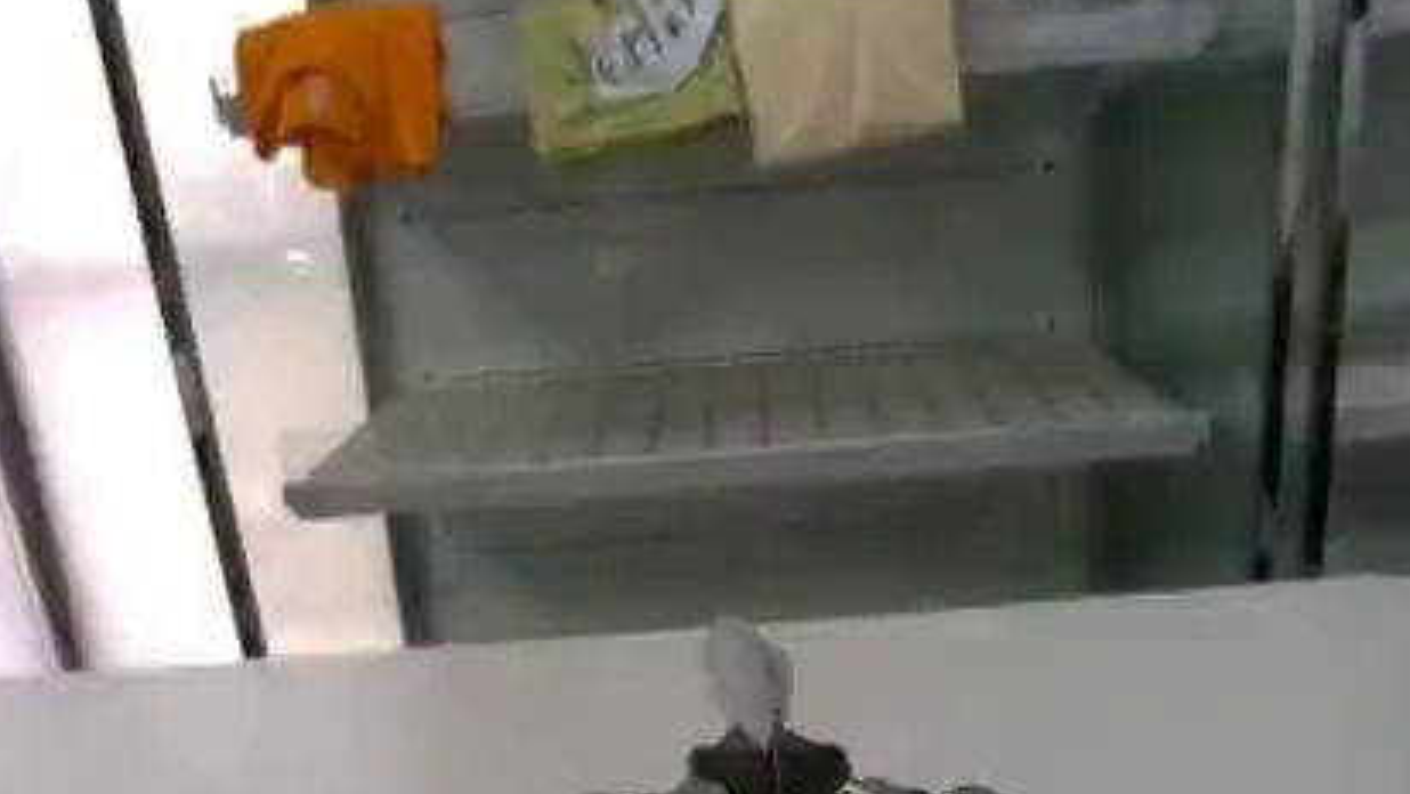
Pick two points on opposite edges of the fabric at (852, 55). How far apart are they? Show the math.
True size ≈ 18.4 cm
Edge pixels: (744, 75), (952, 38)
Size in the image = √((952 - 744)² + (75 - 38)²) = 211 px
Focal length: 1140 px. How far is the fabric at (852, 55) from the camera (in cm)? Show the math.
Distance from the camera = focal length × true size / size in the image = 1140 × 18.4 / 211 = 99.4 cm
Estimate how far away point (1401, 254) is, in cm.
139.8
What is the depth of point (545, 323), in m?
1.433
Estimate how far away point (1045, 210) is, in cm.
138.0
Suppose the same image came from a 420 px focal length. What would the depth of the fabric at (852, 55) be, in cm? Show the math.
Distance from the camera = focal length × true size / size in the image = 420 × 18.4 / 211 = 36.6 cm
